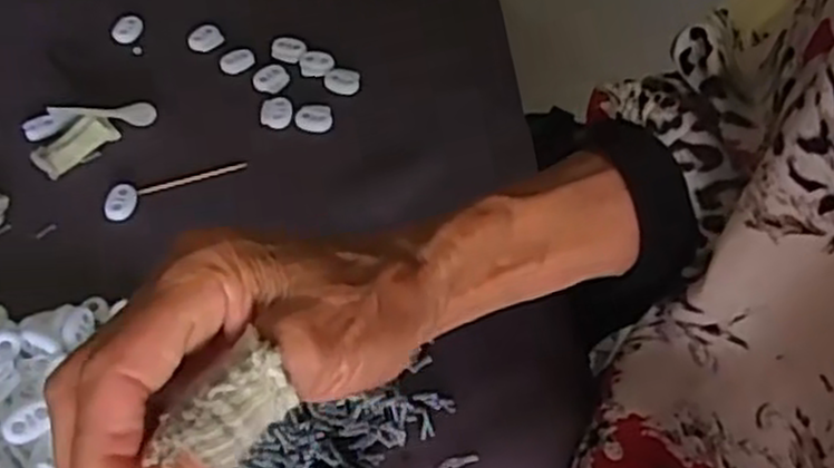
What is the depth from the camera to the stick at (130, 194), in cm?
48.5
